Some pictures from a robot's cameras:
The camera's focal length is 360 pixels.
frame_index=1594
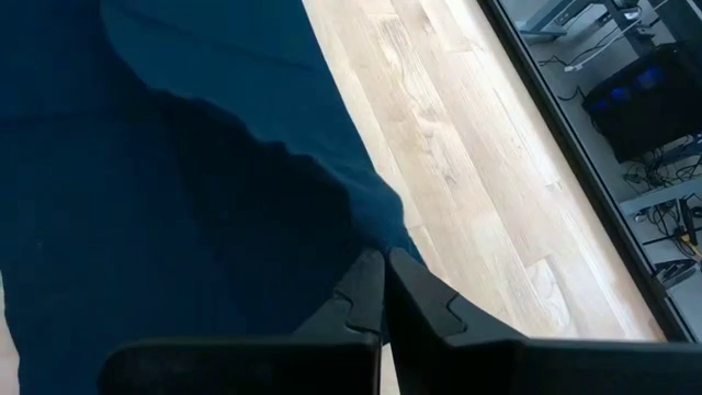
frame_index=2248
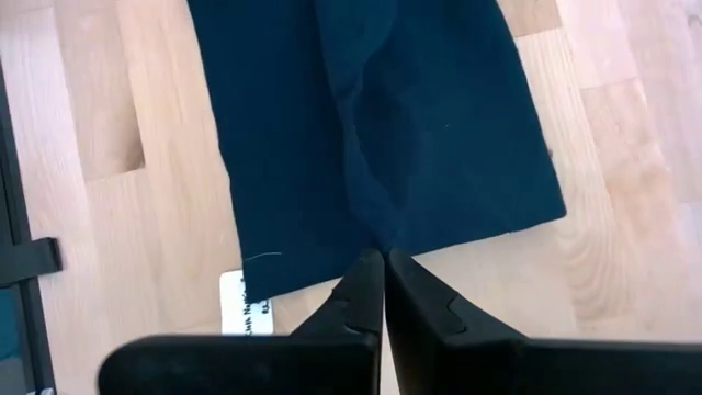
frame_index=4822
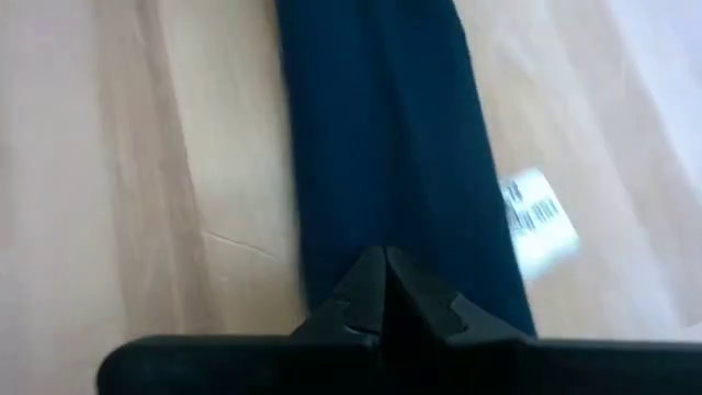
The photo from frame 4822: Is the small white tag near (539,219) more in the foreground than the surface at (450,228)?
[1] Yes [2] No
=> [2]
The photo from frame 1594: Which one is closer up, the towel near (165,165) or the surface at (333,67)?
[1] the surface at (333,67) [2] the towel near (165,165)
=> [2]
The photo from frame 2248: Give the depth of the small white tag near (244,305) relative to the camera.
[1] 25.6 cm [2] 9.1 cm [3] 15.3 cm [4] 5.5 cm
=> [1]
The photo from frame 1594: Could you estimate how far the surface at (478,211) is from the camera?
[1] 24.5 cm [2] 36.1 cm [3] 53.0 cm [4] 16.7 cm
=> [2]
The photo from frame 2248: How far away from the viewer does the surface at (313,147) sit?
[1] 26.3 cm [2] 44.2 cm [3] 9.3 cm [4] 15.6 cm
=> [1]
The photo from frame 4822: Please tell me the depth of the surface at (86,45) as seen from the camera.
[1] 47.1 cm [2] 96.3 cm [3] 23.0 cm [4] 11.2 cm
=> [4]
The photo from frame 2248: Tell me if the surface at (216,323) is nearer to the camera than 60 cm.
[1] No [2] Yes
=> [2]
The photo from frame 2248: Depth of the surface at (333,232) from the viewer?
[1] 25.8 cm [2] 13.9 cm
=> [1]
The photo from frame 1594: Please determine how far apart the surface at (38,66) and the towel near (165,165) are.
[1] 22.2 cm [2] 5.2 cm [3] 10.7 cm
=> [3]
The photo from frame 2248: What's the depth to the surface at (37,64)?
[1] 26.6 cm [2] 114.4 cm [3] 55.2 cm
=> [1]
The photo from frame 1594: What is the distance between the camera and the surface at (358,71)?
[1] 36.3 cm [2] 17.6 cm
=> [1]
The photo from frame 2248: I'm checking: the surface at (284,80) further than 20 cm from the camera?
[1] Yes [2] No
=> [1]
